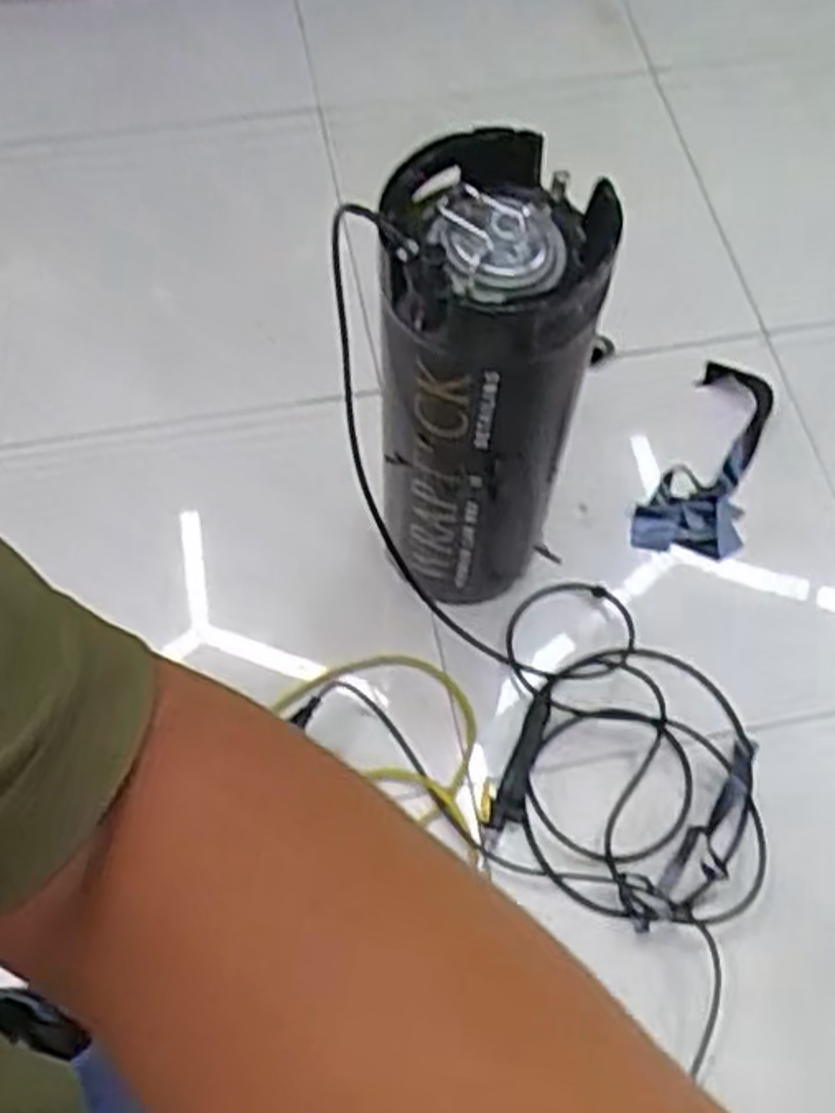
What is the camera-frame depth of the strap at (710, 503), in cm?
158.4
